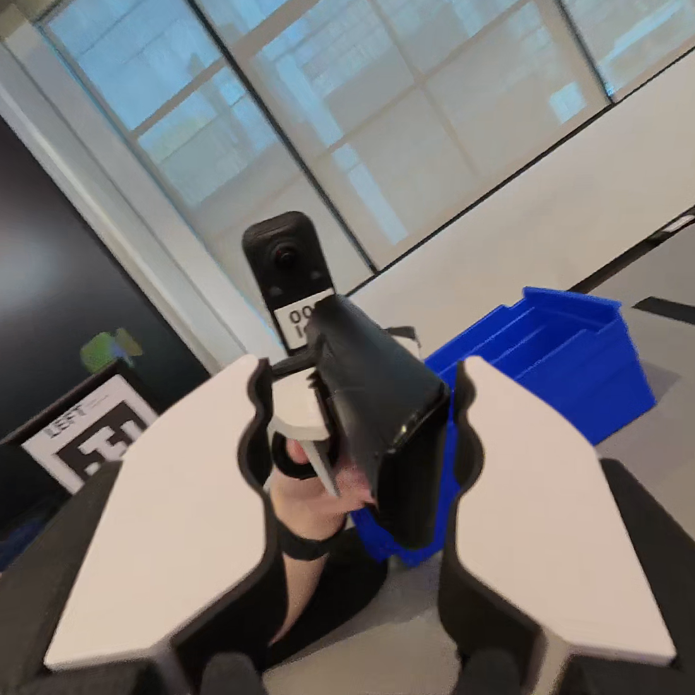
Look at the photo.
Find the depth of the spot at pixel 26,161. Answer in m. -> 1.4 meters.
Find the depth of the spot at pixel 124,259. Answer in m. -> 2.7 meters.
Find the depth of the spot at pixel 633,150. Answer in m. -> 2.8 meters.
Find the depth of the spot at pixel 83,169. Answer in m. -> 2.7 meters.
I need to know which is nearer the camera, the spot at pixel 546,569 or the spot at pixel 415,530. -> The spot at pixel 546,569.
